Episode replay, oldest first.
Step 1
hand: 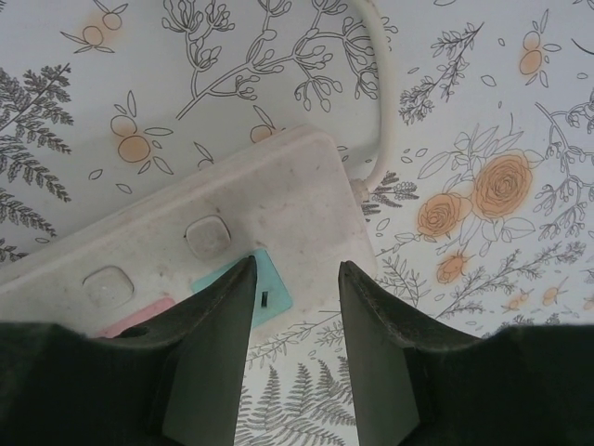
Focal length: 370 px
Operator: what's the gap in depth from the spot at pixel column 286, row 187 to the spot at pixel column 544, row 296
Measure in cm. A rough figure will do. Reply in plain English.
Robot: By about 11 centimeters.
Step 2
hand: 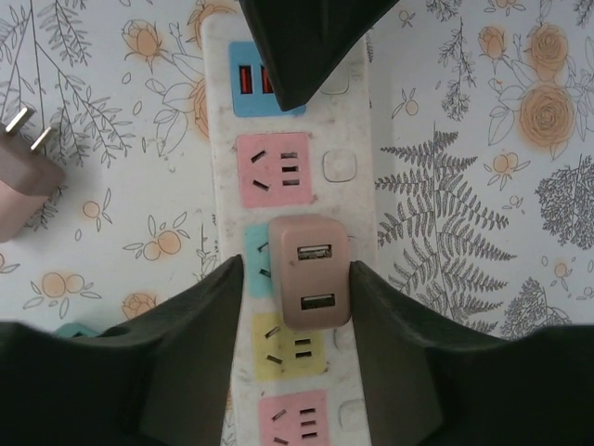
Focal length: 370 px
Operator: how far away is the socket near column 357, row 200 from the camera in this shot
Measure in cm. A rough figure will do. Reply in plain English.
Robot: 18 centimeters or so.
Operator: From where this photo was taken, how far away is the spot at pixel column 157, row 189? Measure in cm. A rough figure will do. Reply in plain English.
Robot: 19 centimeters, roughly.
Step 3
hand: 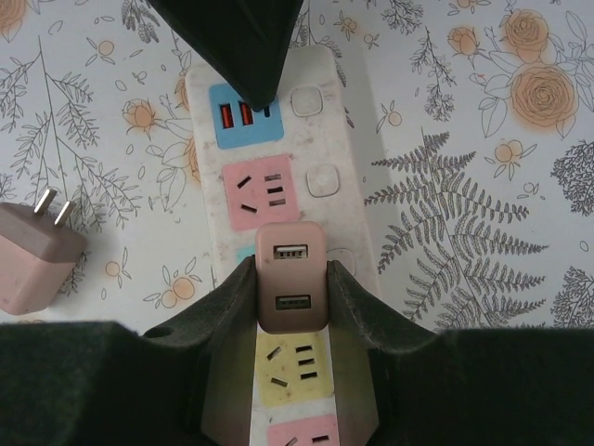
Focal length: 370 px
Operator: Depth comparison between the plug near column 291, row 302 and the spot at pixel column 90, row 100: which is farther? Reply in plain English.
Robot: That's the spot at pixel column 90, row 100.
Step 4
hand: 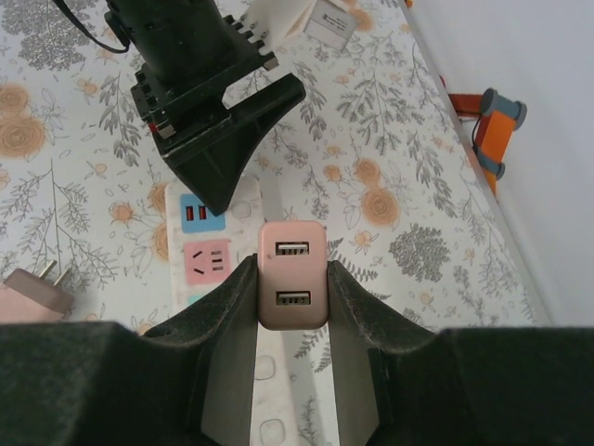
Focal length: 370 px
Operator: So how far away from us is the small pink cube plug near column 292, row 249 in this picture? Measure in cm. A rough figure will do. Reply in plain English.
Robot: 13 centimeters or so.
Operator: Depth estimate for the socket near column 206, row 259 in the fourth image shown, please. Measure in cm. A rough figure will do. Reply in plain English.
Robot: That's 28 centimeters.
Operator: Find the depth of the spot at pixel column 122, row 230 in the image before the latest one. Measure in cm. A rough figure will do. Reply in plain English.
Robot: It's 21 centimeters away.
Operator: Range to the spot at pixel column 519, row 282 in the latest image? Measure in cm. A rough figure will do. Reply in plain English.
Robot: Looks like 37 centimeters.
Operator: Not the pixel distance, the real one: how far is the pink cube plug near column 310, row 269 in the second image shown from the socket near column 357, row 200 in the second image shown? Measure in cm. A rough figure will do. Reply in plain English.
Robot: 6 centimeters
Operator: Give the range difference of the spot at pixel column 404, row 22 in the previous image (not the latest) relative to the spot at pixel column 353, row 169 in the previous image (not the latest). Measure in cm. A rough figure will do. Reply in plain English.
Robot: The gap is 4 centimeters.
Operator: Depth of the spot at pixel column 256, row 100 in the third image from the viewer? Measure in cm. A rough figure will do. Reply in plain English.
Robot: That's 17 centimeters.
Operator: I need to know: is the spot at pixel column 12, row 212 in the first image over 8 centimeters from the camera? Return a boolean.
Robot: true
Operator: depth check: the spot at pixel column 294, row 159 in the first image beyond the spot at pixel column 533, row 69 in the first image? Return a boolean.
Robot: false
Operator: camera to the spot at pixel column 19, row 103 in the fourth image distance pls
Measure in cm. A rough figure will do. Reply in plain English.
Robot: I'd say 33 centimeters.
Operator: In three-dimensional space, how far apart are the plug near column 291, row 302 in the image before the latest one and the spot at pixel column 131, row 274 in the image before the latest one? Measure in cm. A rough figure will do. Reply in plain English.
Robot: Estimated: 12 centimeters.
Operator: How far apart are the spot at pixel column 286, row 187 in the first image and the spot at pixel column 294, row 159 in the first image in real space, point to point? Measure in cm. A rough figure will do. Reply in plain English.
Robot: The distance is about 1 centimeter.
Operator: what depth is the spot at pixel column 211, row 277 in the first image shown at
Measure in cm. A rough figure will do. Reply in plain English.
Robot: I'd say 15 centimeters.
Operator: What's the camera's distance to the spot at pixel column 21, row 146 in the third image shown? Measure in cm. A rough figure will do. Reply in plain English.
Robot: 21 centimeters, roughly.
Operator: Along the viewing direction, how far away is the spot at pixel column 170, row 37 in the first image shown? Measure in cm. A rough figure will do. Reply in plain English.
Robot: It's about 14 centimeters away.
